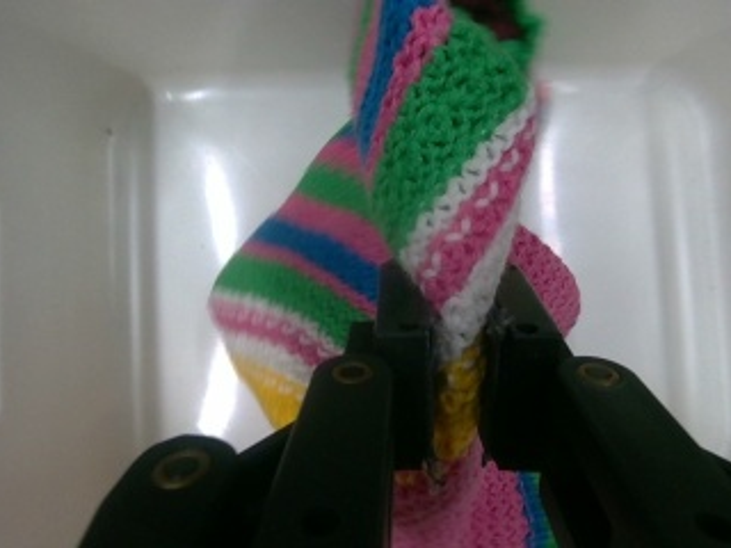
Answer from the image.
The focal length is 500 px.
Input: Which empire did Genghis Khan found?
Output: Genghis Khan founded the Mongol Empire.
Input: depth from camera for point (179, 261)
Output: 8.2 in.
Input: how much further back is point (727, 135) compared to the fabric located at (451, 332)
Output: 4.5 in.
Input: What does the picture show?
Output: A black gripper is holding a colourful striped knitted item above a shiny white bin.
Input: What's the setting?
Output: It's the inside of a glossy white bin or tray.
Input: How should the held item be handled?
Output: Grip gently, avoid snagging the knit.
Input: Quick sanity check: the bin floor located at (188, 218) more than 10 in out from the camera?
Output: No.
